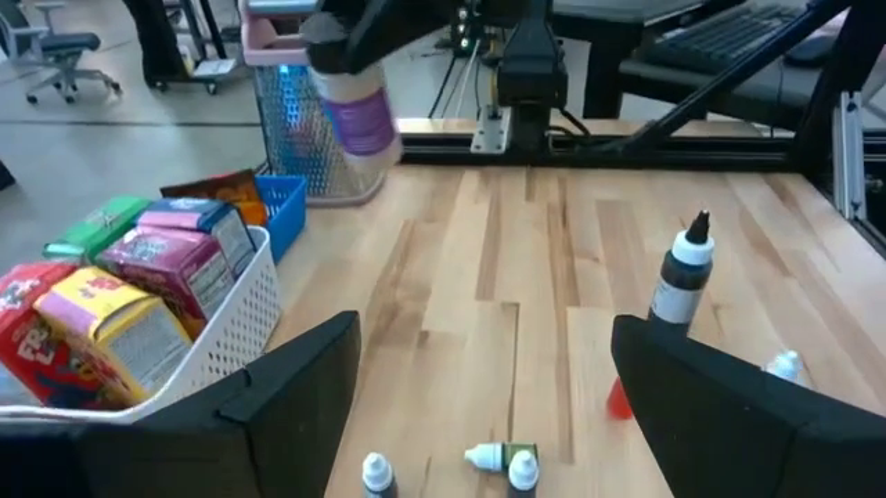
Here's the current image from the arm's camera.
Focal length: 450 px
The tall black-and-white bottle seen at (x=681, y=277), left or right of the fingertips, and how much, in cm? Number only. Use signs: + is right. 17
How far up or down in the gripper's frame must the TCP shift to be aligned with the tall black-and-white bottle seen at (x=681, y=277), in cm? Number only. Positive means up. -8
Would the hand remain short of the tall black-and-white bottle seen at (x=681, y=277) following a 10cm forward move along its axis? Yes
